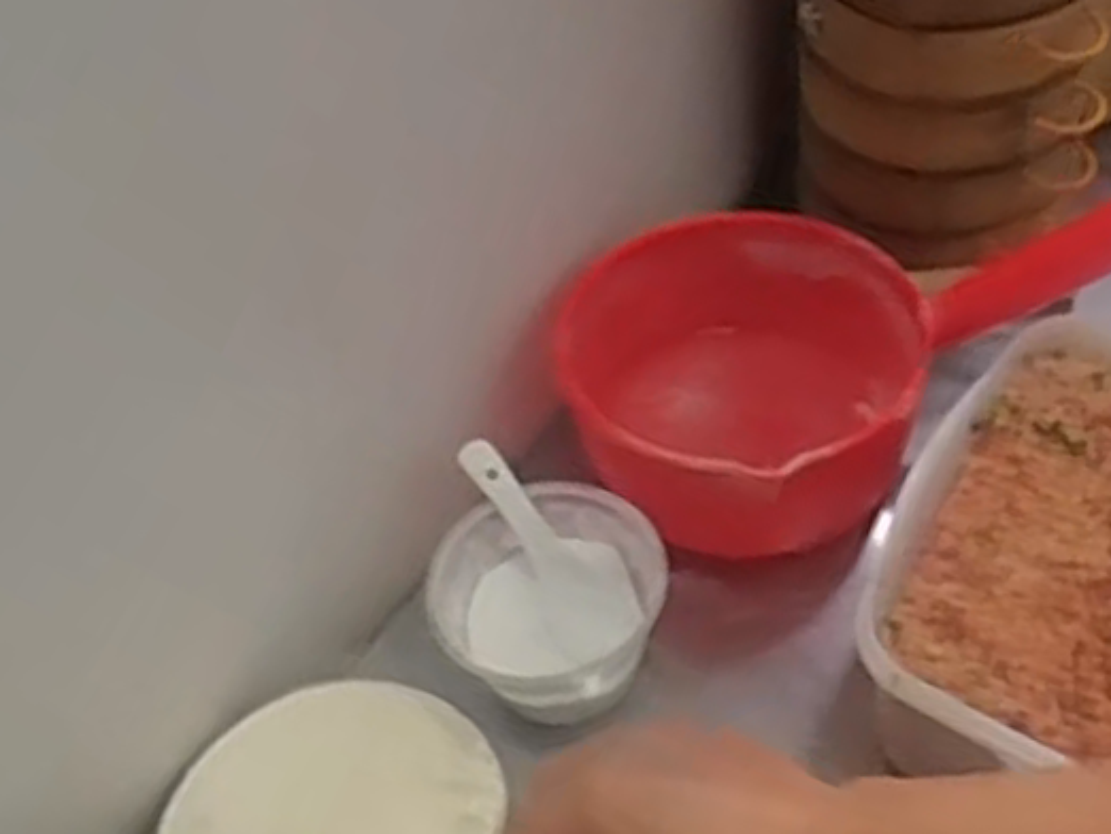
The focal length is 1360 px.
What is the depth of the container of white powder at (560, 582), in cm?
69.7
